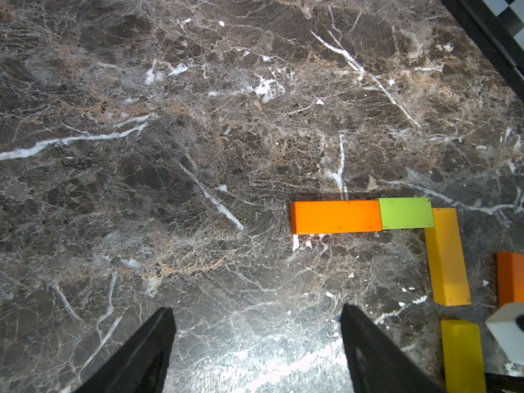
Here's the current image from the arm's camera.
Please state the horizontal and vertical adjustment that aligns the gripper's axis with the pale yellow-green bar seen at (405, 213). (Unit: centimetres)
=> Right by 15.4 cm, then down by 3.2 cm
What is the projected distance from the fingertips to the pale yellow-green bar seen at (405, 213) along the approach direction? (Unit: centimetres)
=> Approximately 12.8 cm
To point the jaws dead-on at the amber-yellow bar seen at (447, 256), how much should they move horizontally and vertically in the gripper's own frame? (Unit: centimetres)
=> Right by 19.7 cm, then down by 6.9 cm
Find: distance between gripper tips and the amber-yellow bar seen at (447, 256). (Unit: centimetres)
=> Approximately 23.5 cm
